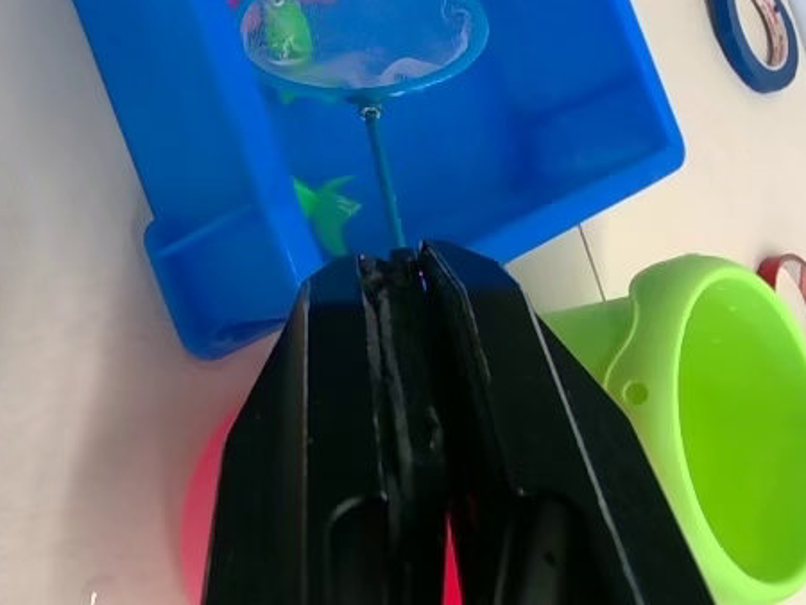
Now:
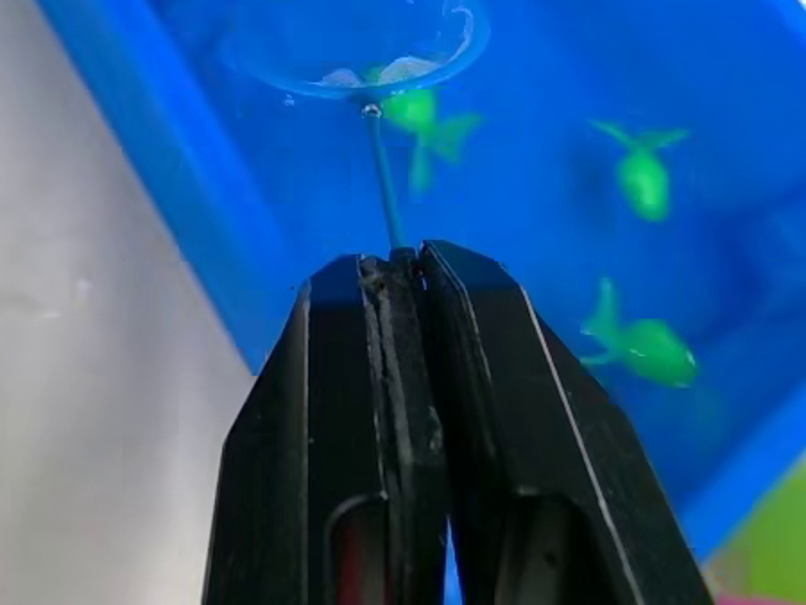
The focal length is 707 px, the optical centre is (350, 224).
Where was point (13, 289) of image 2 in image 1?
out of view
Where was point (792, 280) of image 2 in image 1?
[559, 176]
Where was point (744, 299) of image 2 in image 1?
[522, 185]
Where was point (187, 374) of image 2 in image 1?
[62, 116]
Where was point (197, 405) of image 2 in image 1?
[67, 144]
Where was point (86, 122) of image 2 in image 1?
out of view
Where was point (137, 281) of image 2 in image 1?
[28, 22]
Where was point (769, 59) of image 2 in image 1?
out of view
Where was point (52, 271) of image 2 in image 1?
out of view
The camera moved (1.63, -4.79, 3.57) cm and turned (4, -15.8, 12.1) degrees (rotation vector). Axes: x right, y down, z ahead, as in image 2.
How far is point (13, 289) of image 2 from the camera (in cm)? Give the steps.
In image 1: out of view, so can't triangulate
Estimated depth ~ 19.5 cm
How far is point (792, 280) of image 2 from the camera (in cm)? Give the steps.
In image 1: (559, 176)
Lens distortion: small
Corrected for the turn = (559, 176) rotated by (-4, 15.8, -12.1) degrees = (781, 152)
Disparity in y = 152 - 280 = -128 px
Pixels from centre = 152 - 224 = -72 px
Depth = (focal length * move down - pixels from centre * move ahead) / disparity = (707 * (-4.79) - (-72) * 3.57) / (-128) = (-3386.53 - (-257.04)) / (-128) = -3129.49 / (-128) = 24.4 cm
